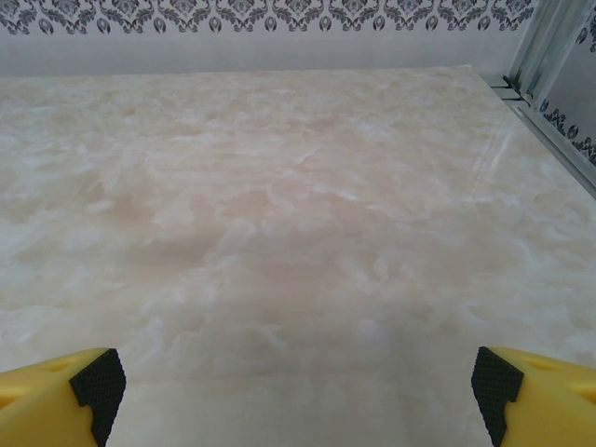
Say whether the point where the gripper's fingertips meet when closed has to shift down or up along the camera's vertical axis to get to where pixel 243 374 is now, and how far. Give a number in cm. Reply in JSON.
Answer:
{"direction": "down", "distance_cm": 3.6}

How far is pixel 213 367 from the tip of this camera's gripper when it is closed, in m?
0.10

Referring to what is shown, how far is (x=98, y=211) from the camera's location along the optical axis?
0.827 ft

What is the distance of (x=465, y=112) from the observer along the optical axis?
1.168ft

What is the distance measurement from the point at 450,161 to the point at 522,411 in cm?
25.5

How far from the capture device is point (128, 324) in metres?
0.19

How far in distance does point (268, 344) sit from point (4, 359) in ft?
0.43

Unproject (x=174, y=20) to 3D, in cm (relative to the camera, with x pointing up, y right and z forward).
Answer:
(22.2, -13.3, 39.0)

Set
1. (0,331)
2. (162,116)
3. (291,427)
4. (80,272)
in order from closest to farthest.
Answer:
(291,427) → (0,331) → (80,272) → (162,116)

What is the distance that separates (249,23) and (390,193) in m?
0.27

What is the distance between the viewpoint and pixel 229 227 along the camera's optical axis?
24.3 cm

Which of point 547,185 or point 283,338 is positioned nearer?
point 283,338

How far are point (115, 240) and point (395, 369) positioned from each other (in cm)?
18.4

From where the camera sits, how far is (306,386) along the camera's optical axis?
17.3 centimetres

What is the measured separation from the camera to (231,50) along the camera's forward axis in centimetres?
41.3

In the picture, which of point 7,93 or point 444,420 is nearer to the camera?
point 444,420

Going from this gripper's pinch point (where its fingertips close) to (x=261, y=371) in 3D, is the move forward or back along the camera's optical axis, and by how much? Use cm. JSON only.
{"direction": "forward", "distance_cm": 8.5}

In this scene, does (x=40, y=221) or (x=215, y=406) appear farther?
(x=40, y=221)

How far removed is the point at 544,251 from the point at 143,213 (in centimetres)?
26.7

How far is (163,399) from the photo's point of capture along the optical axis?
169 mm

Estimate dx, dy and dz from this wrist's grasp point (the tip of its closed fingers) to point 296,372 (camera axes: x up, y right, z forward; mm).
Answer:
(-36, -1, 85)

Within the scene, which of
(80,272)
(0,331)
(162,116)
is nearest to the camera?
(0,331)

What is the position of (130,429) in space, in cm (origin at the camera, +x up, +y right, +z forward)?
(-8.9, -7.4, 15.9)

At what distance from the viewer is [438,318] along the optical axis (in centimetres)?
20.0

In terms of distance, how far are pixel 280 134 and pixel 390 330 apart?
0.20m

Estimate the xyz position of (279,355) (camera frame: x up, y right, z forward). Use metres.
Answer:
(-0.064, -0.009, 0.184)

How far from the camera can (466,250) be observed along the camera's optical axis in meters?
0.23
